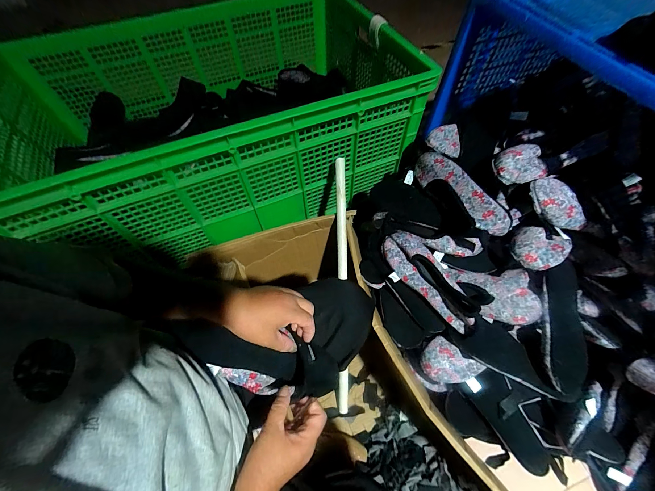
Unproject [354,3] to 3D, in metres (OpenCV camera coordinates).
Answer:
(0.096, -0.853, 0.978)

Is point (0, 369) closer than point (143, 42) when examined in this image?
Yes

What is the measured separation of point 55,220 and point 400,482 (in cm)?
90.0

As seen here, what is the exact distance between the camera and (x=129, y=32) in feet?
2.761

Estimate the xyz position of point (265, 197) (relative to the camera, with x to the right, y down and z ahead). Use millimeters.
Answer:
(-163, -126, 729)

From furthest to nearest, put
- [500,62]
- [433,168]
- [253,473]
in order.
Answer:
1. [500,62]
2. [433,168]
3. [253,473]

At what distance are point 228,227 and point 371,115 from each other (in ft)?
1.538

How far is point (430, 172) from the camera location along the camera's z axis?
64.1 cm

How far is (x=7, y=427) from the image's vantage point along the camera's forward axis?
0.161 meters

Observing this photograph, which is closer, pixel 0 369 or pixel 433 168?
pixel 0 369

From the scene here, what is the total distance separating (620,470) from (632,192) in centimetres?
61.1

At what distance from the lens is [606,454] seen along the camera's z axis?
1.965ft

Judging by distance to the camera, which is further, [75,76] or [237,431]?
[75,76]

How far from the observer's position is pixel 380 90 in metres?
0.616

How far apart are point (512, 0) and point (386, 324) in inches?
30.08

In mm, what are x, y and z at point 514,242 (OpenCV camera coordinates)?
(390, -7, 578)

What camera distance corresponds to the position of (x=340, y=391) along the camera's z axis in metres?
0.726

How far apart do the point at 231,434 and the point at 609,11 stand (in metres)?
1.232

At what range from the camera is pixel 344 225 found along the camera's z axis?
713mm

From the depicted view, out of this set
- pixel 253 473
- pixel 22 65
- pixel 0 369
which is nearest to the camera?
pixel 0 369

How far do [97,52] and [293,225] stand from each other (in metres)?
0.835

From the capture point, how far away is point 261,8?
902 mm

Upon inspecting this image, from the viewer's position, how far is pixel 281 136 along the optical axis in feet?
1.993
